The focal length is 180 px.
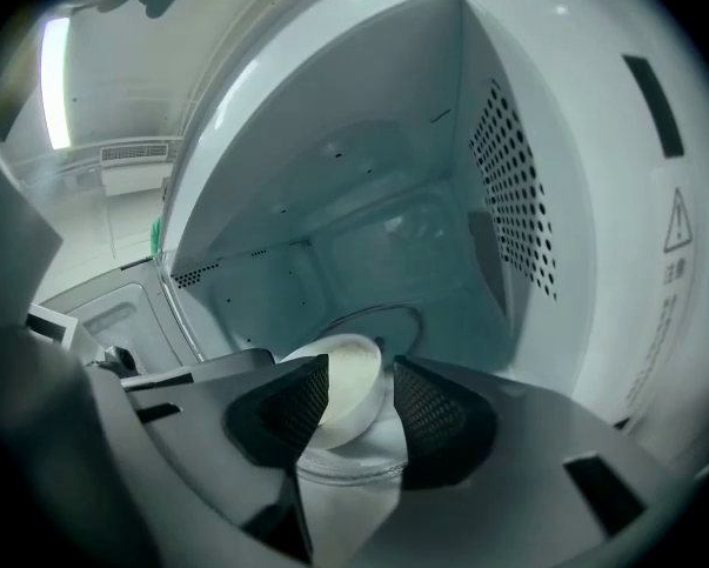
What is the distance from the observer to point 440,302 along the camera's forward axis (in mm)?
242

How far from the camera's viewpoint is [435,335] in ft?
0.608

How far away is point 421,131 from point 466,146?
2.7cm

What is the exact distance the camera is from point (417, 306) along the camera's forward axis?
0.864ft

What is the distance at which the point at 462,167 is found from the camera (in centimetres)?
10.3

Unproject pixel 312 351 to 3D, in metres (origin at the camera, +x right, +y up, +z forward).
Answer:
(-0.035, -0.056, 0.141)

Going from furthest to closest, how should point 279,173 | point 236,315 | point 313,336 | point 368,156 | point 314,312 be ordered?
point 314,312, point 313,336, point 236,315, point 368,156, point 279,173

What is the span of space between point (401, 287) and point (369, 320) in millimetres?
82

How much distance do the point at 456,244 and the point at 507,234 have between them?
19.6 centimetres

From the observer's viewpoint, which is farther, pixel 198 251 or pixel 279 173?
pixel 198 251

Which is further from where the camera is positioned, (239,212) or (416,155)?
(416,155)

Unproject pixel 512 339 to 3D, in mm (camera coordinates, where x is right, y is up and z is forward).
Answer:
(94, -35, 83)

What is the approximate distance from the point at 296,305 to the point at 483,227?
1.006ft

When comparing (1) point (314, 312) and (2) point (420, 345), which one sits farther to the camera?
(1) point (314, 312)

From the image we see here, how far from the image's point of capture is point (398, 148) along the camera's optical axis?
10.9 cm

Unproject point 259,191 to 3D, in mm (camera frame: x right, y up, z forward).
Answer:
(-55, 52, 87)

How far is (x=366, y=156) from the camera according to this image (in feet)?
0.394

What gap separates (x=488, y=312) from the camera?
0.163 metres

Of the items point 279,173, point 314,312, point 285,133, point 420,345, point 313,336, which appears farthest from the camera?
point 314,312

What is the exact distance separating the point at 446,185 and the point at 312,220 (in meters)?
0.208

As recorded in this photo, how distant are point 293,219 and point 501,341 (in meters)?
0.272

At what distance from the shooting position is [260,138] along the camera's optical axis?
0.144ft

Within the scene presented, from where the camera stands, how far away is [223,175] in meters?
0.054
